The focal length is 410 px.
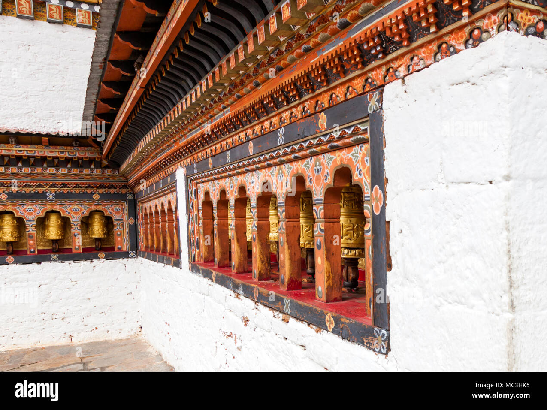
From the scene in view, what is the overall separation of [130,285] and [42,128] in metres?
3.46

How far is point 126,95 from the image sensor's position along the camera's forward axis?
4.22m

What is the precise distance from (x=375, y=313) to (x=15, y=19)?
8.40 m

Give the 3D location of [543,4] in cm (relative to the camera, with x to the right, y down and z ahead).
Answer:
(80, -60, 123)

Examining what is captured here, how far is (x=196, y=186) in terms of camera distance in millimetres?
4260

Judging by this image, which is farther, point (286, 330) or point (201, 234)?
point (201, 234)

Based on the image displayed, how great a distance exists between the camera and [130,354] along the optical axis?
6.43 m

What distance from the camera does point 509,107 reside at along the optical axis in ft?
3.98

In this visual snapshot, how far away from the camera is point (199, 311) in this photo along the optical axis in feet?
13.3

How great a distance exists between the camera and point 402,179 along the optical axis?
160cm

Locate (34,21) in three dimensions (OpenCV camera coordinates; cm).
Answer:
(-434, -334, 751)

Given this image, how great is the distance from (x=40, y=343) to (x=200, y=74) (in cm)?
620

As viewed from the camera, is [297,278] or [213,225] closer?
[297,278]

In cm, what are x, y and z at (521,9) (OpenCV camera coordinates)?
(72, -57, 121)

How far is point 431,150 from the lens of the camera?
1.46m

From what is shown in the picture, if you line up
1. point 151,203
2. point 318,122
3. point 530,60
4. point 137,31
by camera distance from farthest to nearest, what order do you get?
point 151,203
point 137,31
point 318,122
point 530,60

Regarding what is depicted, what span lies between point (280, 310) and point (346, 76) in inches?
57.2

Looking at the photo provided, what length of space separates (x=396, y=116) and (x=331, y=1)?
1.70 ft

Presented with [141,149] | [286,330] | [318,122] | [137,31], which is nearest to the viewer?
[318,122]

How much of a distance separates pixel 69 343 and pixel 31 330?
64 cm

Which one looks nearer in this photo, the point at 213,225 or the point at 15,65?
the point at 213,225

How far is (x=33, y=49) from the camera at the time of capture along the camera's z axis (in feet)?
25.1

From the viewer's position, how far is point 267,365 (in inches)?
107
